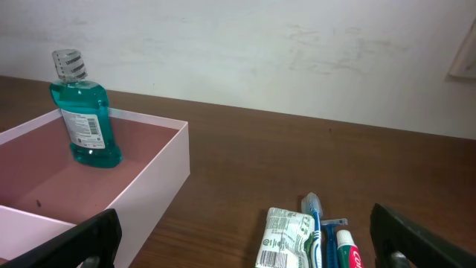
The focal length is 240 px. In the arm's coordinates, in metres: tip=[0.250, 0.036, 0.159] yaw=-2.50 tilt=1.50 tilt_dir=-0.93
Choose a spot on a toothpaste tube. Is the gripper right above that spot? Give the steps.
Toothpaste tube: pixel (347, 250)
Where the gripper would land: below the picture
Offset right in the picture: about 0.131 m
Offset up in the picture: about 0.100 m
Picture right, in the arm's axes = (cos(yaw), sin(yaw)) = (cos(-2.50), sin(-2.50)) = (-0.801, -0.598)
Picture up, in the arm's axes = (-sin(yaw), cos(yaw)) = (0.598, -0.801)
Move = offset right * picture right + offset up * picture up = 0.131 * (-0.801, -0.598) + 0.100 * (0.598, -0.801) = (-0.045, -0.158) m
New position = tip + move = (0.250, 0.036) + (-0.045, -0.158) = (0.205, -0.122) m
Length of the move = sqrt((-0.045)^2 + (-0.158)^2) = 0.164 m
Lined up (within 0.02 m)? 0.164 >= 0.02, so no
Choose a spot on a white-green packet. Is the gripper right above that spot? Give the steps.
White-green packet: pixel (286, 242)
Where the gripper would land: below the picture
Offset right in the picture: about 0.061 m
Offset up in the picture: about 0.097 m
Picture right, in the arm's axes = (cos(yaw), sin(yaw)) = (cos(-2.50), sin(-2.50)) = (-0.801, -0.598)
Picture up, in the arm's axes = (-sin(yaw), cos(yaw)) = (0.598, -0.801)
Move = offset right * picture right + offset up * picture up = 0.061 * (-0.801, -0.598) + 0.097 * (0.598, -0.801) = (0.009, -0.114) m
New position = tip + move = (0.250, 0.036) + (0.009, -0.114) = (0.259, -0.078) m
Length of the move = sqrt(0.009^2 + (-0.114)^2) = 0.114 m
Lined up (within 0.02 m)? 0.114 >= 0.02, so no
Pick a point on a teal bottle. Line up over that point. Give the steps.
Teal bottle: pixel (78, 94)
Where the gripper would land: below the picture
Offset right in the picture: about -0.203 m
Offset up in the picture: about 0.229 m
Picture right, in the arm's axes = (cos(yaw), sin(yaw)) = (cos(-2.50), sin(-2.50)) = (-0.801, -0.598)
Picture up, in the arm's axes = (-sin(yaw), cos(yaw)) = (0.598, -0.801)
Move = offset right * picture right + offset up * picture up = -0.203 * (-0.801, -0.598) + 0.229 * (0.598, -0.801) = (0.300, -0.062) m
New position = tip + move = (0.250, 0.036) + (0.300, -0.062) = (0.550, -0.026) m
Length of the move = sqrt(0.300^2 + (-0.062)^2) = 0.306 m
Lined up before the move (within 0.02 m)? 0.306 >= 0.02, so no
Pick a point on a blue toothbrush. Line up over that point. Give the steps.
Blue toothbrush: pixel (311, 208)
Where the gripper would land: below the picture
Offset right in the picture: about 0.109 m
Offset up in the picture: about 0.162 m
Picture right, in the arm's axes = (cos(yaw), sin(yaw)) = (cos(-2.50), sin(-2.50)) = (-0.801, -0.598)
Picture up, in the arm's axes = (-sin(yaw), cos(yaw)) = (0.598, -0.801)
Move = offset right * picture right + offset up * picture up = 0.109 * (-0.801, -0.598) + 0.162 * (0.598, -0.801) = (0.010, -0.195) m
New position = tip + move = (0.250, 0.036) + (0.010, -0.195) = (0.260, -0.159) m
Length of the move = sqrt(0.010^2 + (-0.195)^2) = 0.195 m
Lined up before the move (within 0.02 m)? 0.195 >= 0.02, so no
